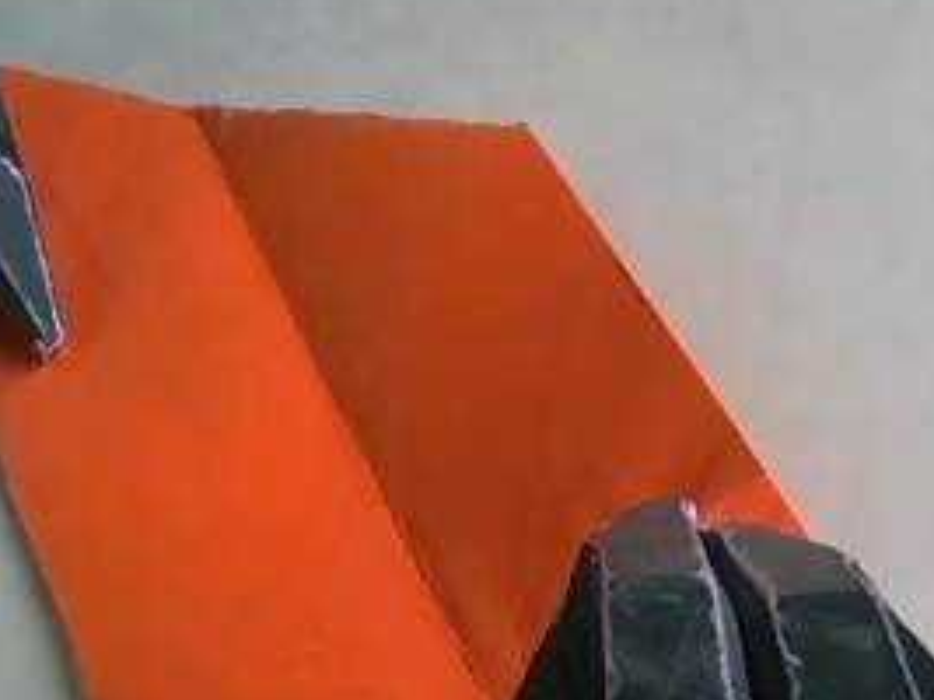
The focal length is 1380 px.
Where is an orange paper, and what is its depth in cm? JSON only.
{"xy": [358, 383], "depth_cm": 16.6}
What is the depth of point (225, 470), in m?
0.159
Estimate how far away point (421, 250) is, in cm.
17.4
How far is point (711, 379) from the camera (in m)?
0.167
